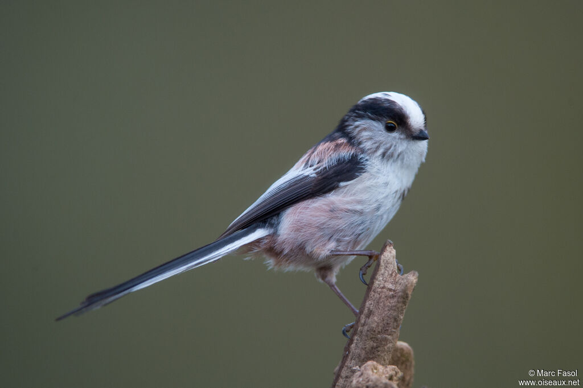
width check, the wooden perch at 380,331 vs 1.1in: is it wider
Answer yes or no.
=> no
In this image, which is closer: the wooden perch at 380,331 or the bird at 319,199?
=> the wooden perch
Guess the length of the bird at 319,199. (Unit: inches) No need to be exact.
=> around 6in
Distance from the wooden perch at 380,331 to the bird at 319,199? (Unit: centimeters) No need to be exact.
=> around 6cm
